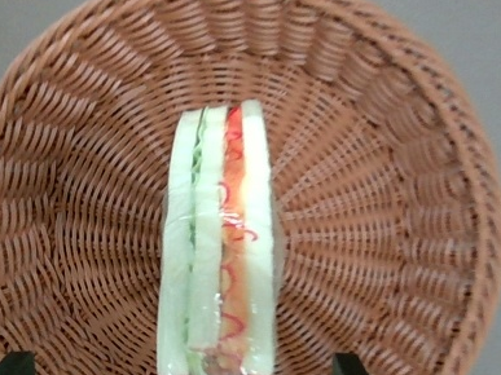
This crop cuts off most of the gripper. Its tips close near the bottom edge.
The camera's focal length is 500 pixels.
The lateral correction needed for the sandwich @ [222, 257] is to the right.
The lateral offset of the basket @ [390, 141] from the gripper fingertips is 110 mm to the right.
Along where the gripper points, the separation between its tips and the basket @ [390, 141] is 143 mm.
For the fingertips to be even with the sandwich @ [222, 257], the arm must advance 55 mm.
